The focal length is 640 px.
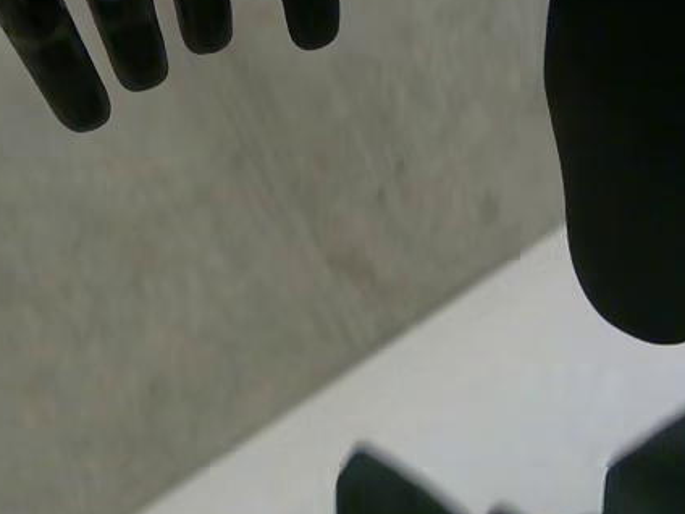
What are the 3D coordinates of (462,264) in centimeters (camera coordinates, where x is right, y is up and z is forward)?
(13.8, -0.8, 74.0)

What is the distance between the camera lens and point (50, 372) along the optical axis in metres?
0.591

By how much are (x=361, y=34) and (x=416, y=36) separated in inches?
2.57

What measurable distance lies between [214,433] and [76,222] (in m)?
0.254

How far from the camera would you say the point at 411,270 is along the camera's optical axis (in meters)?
0.716

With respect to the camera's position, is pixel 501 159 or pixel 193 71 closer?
pixel 193 71

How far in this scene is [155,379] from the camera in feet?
2.054

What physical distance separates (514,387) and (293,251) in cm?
25.6

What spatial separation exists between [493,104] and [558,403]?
1.187 ft

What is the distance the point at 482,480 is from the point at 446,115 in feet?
1.316

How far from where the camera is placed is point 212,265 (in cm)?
63.7

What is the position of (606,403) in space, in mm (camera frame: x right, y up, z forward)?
(208, -115, 511)

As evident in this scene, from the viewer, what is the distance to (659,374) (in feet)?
1.707

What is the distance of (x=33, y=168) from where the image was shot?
0.569 m

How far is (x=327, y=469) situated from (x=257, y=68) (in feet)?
1.284

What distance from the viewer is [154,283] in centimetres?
61.7

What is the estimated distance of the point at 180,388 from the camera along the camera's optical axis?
2.084 feet

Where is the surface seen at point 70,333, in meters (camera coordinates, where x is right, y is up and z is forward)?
(-0.260, -0.073, 0.594)

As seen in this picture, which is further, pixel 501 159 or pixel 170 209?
pixel 501 159

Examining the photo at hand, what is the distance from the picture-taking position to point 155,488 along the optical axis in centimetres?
63.3
